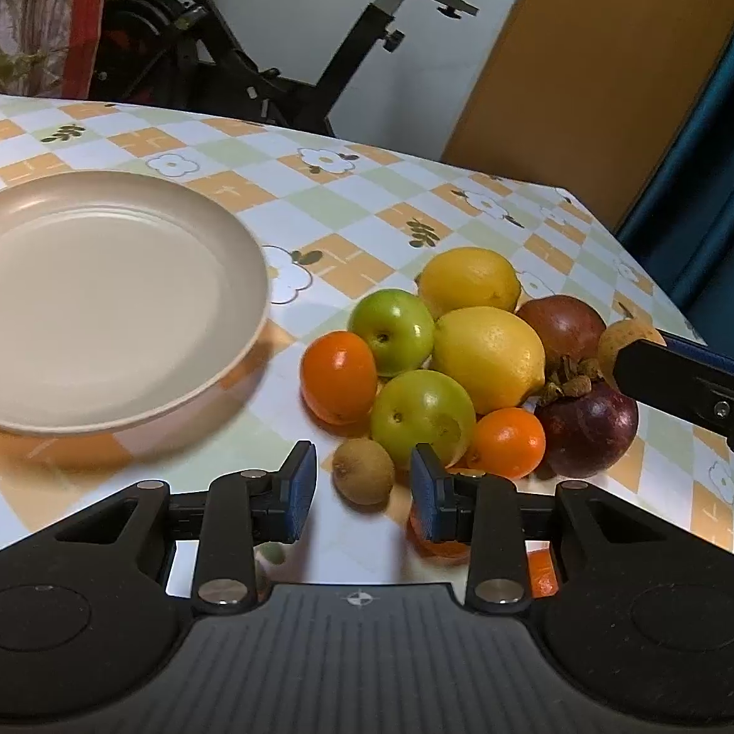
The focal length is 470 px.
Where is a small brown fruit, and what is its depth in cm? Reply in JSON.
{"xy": [364, 473], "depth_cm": 18.0}
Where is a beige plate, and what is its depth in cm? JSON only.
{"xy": [87, 300], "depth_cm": 21.0}
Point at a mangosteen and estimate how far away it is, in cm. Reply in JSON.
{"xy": [586, 425], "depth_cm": 20.9}
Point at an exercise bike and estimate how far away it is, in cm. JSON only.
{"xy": [222, 42], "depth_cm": 90.6}
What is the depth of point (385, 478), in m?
0.183
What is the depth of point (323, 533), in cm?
17.7
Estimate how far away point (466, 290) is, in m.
0.266
